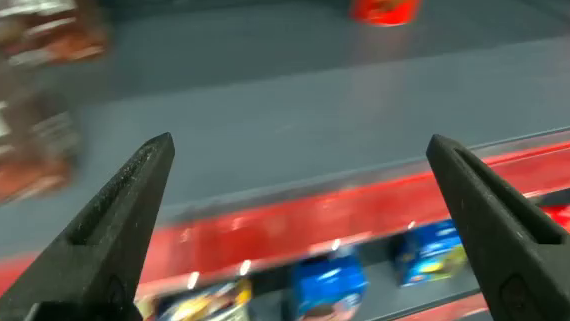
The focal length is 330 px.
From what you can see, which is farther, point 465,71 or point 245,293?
point 245,293

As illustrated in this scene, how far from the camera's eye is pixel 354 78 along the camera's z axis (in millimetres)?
299

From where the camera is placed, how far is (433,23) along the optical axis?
373 mm

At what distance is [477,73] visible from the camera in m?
0.309

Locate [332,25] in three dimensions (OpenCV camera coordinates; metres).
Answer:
(0.053, -0.150, 0.366)

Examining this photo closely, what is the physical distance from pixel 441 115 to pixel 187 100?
20.8 centimetres

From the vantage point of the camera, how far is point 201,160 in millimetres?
229

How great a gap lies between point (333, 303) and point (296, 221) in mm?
299

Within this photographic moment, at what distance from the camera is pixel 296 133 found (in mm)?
249

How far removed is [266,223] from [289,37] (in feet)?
0.719

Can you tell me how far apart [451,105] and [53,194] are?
0.304 meters

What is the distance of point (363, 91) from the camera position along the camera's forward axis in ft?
0.939

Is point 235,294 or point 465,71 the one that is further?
point 235,294

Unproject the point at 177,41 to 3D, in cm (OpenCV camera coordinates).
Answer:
(-11.2, -12.4, 33.9)

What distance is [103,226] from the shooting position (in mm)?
82

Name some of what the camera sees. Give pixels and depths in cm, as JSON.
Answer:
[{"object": "shelf can", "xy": [386, 2], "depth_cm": 34.9}]

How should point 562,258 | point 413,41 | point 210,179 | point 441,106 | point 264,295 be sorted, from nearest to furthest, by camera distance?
point 562,258, point 210,179, point 441,106, point 413,41, point 264,295

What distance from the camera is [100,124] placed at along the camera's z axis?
25.4cm
